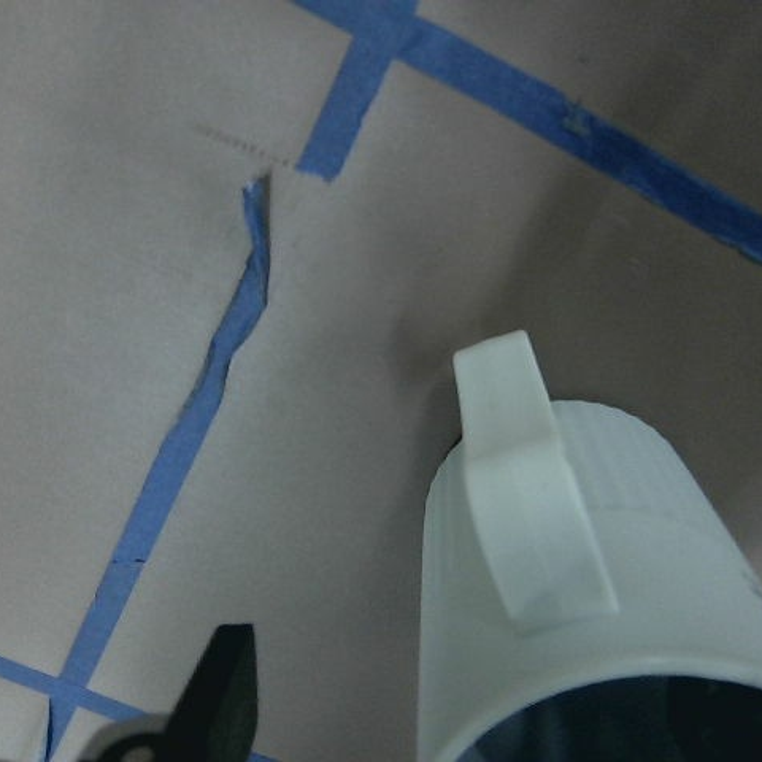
Operator: Tell me the distance between the camera and the handle seen at (x=529, y=515). Use m. A rough figure will do.
Robot: About 0.12 metres.
Operator: Jaw opening for the handle seen at (x=529, y=515) (m)? A rough figure will do.
Robot: About 0.02 metres.
